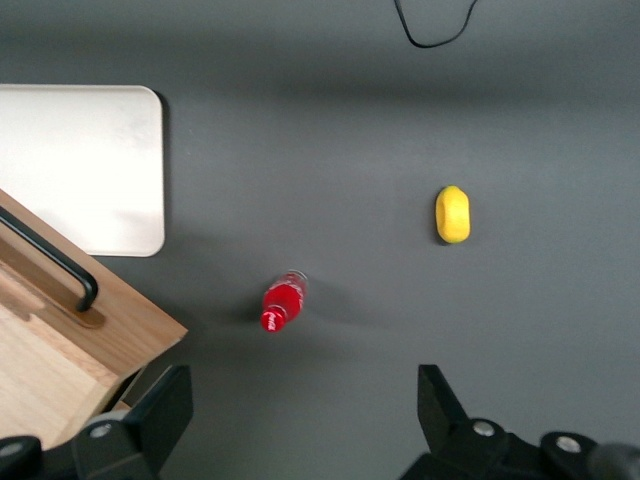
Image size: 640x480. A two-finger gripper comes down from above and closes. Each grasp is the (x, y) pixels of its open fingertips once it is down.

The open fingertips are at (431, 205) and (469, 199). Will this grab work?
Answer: Yes

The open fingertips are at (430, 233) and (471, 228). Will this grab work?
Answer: Yes

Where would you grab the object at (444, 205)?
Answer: [[425, 204], [477, 202]]

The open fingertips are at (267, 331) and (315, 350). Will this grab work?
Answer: No

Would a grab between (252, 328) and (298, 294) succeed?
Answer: Yes

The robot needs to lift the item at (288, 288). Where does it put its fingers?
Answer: [[261, 300], [296, 322]]

